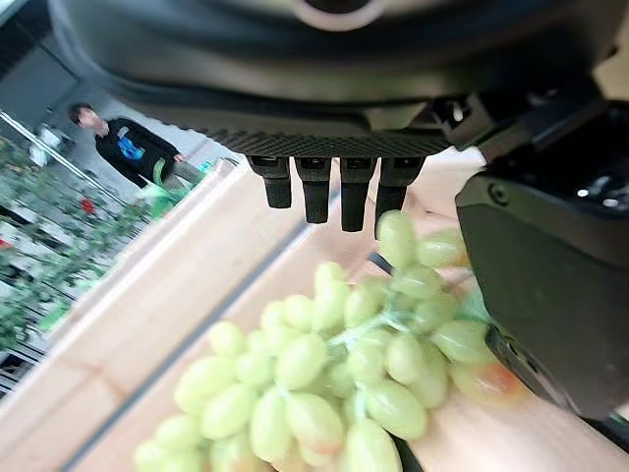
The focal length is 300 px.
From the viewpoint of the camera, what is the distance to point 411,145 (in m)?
0.073

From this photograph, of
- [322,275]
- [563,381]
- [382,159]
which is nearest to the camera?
[563,381]

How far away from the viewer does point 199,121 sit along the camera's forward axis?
61 millimetres

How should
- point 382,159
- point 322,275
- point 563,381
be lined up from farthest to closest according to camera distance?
1. point 322,275
2. point 382,159
3. point 563,381

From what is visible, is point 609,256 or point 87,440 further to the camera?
point 87,440

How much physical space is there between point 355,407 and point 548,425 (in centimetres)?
8.0

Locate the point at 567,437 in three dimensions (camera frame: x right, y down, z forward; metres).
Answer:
(0.093, 0.074, 0.116)

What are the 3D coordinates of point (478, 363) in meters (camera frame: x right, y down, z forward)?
(0.065, 0.051, 0.131)

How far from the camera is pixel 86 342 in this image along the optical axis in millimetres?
222

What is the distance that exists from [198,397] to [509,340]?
0.167 metres

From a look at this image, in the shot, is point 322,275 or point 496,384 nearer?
point 496,384

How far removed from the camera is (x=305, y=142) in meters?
0.074

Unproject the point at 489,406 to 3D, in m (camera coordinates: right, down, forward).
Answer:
(0.072, 0.072, 0.134)

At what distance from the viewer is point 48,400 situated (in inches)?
8.73

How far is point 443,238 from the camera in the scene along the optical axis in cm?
14.0

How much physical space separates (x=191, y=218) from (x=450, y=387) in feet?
0.672

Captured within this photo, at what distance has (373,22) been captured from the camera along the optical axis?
41 mm

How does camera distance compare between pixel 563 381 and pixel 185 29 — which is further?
pixel 563 381

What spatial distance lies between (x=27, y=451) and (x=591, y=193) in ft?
1.212

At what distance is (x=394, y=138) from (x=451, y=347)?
0.343 ft

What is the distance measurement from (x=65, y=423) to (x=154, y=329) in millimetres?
100

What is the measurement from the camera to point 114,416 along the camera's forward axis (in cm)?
24.8

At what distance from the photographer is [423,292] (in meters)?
0.143
